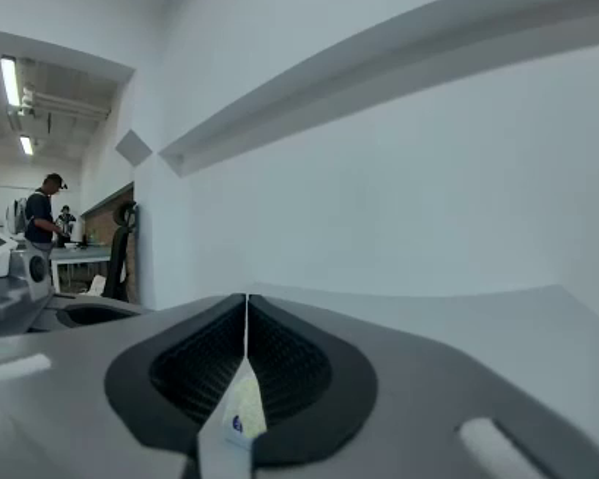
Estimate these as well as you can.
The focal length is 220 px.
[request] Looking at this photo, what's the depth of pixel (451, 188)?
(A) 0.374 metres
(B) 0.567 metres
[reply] B
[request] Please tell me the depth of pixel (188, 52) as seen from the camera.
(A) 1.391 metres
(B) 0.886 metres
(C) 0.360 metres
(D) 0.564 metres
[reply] B
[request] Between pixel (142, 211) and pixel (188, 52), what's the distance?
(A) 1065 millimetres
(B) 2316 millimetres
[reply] A
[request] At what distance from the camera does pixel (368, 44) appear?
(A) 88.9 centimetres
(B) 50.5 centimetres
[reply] B
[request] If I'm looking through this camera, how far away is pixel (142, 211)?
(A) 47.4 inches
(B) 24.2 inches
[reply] A
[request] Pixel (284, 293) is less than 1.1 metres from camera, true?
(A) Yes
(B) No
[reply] A
